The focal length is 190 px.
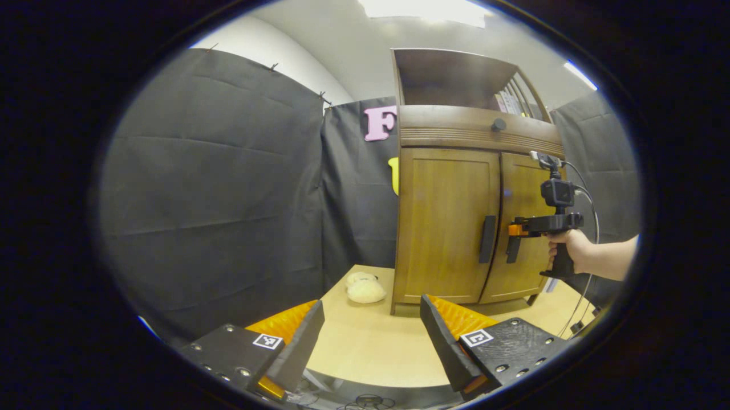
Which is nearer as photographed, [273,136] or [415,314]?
[415,314]

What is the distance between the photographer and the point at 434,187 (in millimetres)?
451

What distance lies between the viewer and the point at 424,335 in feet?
1.360

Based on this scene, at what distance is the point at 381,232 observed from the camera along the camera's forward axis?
1158 millimetres

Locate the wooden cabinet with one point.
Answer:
(451, 228)

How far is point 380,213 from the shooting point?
3.804 ft

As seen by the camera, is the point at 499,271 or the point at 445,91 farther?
the point at 445,91

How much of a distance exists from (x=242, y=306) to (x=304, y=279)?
483 millimetres

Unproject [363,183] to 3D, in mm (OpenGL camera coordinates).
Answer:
(-5, 178, -1196)

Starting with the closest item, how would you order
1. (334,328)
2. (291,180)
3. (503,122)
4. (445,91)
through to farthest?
(503,122) → (334,328) → (445,91) → (291,180)

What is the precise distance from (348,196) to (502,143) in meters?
0.990

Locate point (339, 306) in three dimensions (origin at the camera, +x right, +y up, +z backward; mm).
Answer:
(-99, -442, -611)

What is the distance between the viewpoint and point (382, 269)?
1.078 metres

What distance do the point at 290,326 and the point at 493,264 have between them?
540mm

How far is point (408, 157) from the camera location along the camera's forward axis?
1.520ft

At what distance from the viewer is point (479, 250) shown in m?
0.424

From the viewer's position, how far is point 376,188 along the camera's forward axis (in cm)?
116.8

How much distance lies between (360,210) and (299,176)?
469 millimetres
